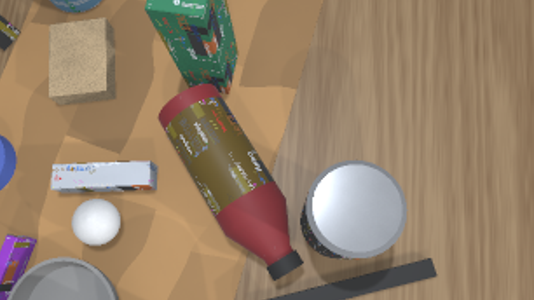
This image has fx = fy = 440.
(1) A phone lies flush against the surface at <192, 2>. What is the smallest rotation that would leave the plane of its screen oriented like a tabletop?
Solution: 0°.
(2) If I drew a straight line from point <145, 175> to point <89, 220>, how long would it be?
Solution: 0.063 m.
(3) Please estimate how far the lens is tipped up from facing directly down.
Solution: 14°.
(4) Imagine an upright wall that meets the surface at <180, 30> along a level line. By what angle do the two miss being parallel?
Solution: 0°.
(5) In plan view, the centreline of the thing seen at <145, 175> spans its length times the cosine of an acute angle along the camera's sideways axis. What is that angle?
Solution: 2°.
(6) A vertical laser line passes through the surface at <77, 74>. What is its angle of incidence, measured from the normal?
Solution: 0°.
